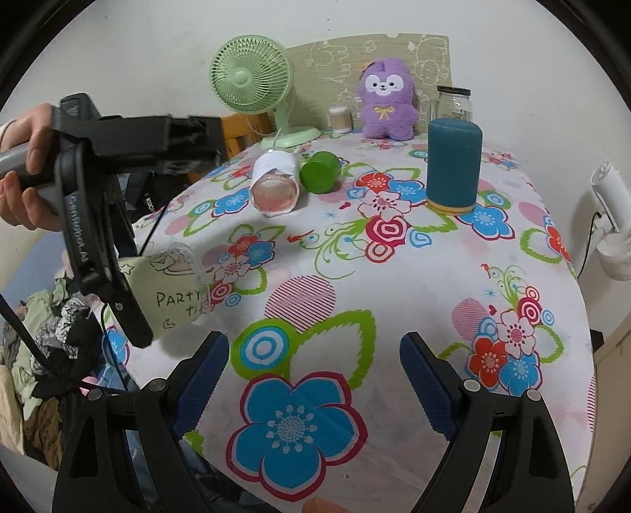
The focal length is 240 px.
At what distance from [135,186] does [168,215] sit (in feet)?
2.39

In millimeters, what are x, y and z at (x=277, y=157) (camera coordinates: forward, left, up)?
(294, 48, 148)

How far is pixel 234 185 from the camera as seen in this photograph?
43.5 centimetres

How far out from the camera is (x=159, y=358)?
0.588 feet

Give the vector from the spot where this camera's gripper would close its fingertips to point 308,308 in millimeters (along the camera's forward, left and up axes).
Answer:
(66, 5, 5)

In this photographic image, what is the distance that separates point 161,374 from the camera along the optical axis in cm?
16.7

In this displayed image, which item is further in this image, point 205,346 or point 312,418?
point 312,418

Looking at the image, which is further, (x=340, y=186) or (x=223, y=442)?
(x=340, y=186)

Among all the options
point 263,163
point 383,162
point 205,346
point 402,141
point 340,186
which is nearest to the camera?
point 205,346

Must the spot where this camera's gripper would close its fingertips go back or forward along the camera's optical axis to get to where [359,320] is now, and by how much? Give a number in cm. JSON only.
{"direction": "forward", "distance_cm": 4.9}

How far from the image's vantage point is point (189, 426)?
63mm

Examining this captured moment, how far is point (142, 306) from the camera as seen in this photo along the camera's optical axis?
0.436 ft

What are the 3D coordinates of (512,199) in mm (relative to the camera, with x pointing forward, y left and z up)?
(256, -289, 101)

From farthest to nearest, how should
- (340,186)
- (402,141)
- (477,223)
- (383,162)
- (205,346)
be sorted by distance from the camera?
1. (402,141)
2. (383,162)
3. (340,186)
4. (477,223)
5. (205,346)

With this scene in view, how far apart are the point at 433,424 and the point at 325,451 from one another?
7.8 centimetres

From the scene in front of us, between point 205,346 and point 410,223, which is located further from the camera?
point 410,223

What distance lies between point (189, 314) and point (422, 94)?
664mm

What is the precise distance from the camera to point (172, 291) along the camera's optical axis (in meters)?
0.15

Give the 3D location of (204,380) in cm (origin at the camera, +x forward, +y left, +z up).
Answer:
(8.2, 4.3, -4.4)

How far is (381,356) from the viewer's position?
0.504 ft

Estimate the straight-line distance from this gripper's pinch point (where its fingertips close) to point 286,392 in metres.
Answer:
0.05

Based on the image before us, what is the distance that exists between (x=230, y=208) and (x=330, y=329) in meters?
0.27

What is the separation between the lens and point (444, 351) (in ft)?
0.47

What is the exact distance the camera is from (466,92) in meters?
0.30

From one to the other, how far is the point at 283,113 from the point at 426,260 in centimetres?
56.9

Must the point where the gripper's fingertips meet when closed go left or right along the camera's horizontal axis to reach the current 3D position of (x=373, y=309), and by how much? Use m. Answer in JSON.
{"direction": "right", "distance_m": 0.045}

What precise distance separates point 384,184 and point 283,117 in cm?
41.5
